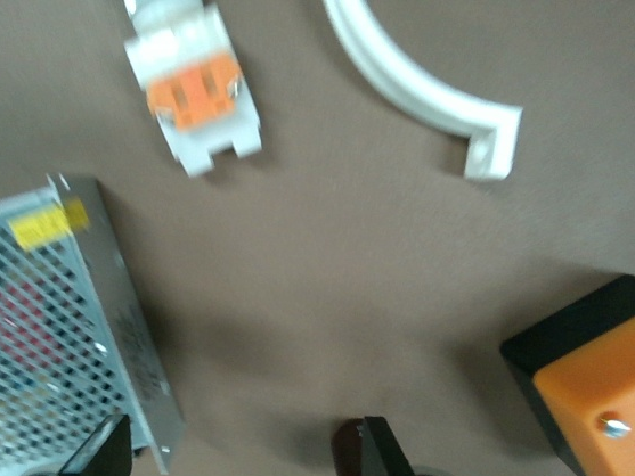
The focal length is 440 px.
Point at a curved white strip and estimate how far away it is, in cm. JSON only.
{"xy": [425, 97], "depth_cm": 16.0}
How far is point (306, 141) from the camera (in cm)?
18.7
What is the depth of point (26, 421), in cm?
18.0
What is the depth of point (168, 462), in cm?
18.9
